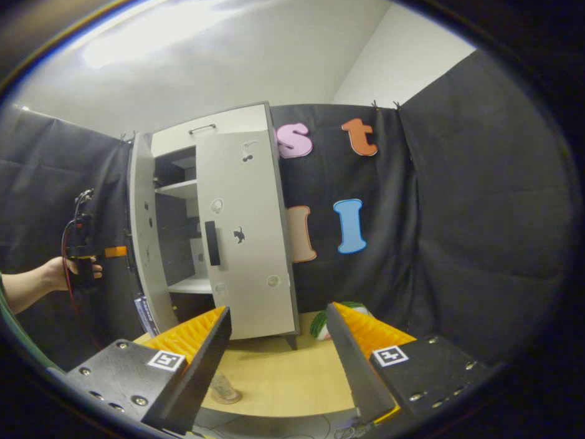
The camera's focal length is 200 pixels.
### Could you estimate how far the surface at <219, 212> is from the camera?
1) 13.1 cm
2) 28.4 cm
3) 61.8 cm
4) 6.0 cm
3

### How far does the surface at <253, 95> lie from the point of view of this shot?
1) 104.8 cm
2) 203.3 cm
2

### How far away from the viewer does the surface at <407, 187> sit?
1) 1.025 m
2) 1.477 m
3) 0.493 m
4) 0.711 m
1

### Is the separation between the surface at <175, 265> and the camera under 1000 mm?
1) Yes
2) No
1

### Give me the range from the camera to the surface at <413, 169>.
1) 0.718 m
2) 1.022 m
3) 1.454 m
2

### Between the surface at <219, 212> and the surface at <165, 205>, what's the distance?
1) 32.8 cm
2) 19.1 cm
1

